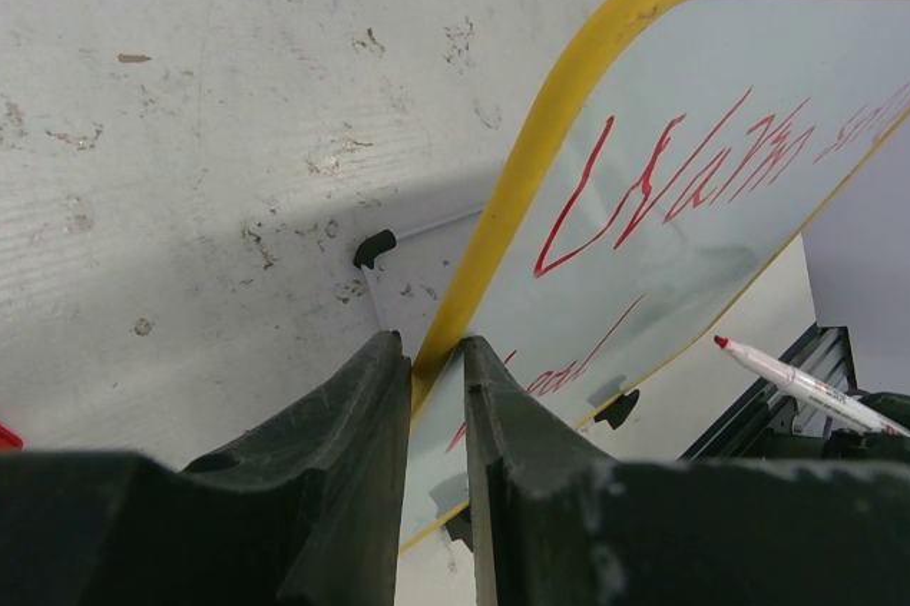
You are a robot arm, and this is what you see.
Using clock directions with 12 straight ahead, is the white marker at (797, 383) nearer 9 o'clock or 3 o'clock for someone in front of the camera facing it?
9 o'clock
If a grasp were aimed at the exact centre of this view, on which side of the gripper would the whiteboard at (750, 92) be, right or left?
Right
